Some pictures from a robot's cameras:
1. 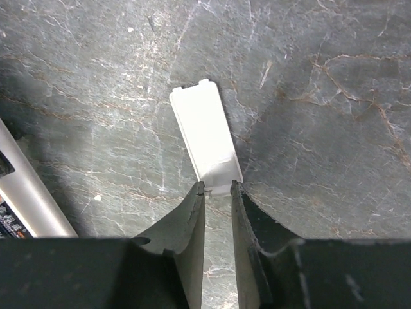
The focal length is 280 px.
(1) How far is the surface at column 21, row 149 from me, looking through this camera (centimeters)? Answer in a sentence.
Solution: As far as I can tell, the surface at column 21, row 149 is 16.4 cm from the camera.
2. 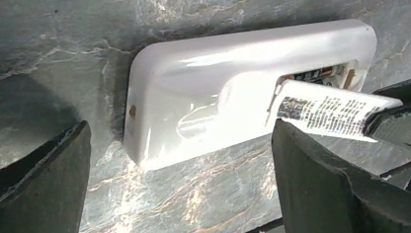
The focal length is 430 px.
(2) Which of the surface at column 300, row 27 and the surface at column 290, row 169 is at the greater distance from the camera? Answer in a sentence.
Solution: Of the surface at column 300, row 27 and the surface at column 290, row 169, the one farther from the camera is the surface at column 300, row 27.
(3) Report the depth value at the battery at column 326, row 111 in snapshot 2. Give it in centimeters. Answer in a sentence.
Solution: The distance from the camera to the battery at column 326, row 111 in snapshot 2 is 17.9 cm.
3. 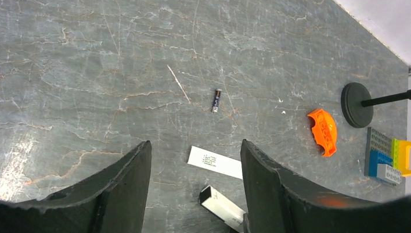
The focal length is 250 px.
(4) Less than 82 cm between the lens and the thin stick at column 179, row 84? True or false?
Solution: True
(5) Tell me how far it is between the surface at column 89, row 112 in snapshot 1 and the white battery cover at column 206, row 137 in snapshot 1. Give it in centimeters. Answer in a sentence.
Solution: As the crow flies, the surface at column 89, row 112 in snapshot 1 to the white battery cover at column 206, row 137 in snapshot 1 is 6.3 cm.
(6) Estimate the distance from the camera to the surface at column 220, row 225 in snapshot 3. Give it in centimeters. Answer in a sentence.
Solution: Looking through the camera, the surface at column 220, row 225 in snapshot 3 is about 40.5 cm away.
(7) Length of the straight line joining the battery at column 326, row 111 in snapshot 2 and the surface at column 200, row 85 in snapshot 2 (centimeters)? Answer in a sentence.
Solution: Taking depth into account, the battery at column 326, row 111 in snapshot 2 and the surface at column 200, row 85 in snapshot 2 are 6.1 cm apart.
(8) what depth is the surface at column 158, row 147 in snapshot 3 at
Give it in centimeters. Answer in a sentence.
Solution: From the lens, the surface at column 158, row 147 in snapshot 3 is about 37.0 cm away.
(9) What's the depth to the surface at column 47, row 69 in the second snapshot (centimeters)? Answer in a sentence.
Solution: As far as I can tell, the surface at column 47, row 69 in the second snapshot is 12.9 cm from the camera.
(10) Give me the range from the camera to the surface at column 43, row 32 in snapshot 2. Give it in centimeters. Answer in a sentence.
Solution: Relative to the camera, the surface at column 43, row 32 in snapshot 2 sits at a depth of 12.1 cm.
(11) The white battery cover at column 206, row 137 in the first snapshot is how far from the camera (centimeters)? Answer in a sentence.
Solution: The camera is separated from the white battery cover at column 206, row 137 in the first snapshot by 14.2 cm.
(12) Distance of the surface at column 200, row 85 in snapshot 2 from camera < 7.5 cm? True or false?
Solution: False
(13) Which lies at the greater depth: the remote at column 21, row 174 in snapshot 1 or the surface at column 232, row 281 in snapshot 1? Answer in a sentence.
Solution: Comparing the surface at column 232, row 281 in snapshot 1 and the remote at column 21, row 174 in snapshot 1, the more distant object is the surface at column 232, row 281 in snapshot 1.
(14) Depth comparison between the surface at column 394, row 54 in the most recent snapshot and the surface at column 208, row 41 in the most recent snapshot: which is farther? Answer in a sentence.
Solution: Of the surface at column 394, row 54 in the most recent snapshot and the surface at column 208, row 41 in the most recent snapshot, the more distant from the viewpoint is the surface at column 394, row 54 in the most recent snapshot.
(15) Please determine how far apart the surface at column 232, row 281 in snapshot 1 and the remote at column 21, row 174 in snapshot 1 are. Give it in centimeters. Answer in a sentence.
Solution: The actual distance between the surface at column 232, row 281 in snapshot 1 and the remote at column 21, row 174 in snapshot 1 is close to 13.7 cm.
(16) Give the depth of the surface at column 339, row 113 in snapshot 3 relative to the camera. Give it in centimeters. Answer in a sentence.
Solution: The depth at the surface at column 339, row 113 in snapshot 3 is 60.1 cm.
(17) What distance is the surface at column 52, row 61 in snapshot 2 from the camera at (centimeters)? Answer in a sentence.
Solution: The surface at column 52, row 61 in snapshot 2 lies at roughly 12.8 cm from the camera.
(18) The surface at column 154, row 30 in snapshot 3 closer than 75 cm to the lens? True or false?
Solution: True
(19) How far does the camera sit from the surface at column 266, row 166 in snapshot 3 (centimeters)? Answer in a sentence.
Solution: Looking through the camera, the surface at column 266, row 166 in snapshot 3 is about 10.4 cm away.
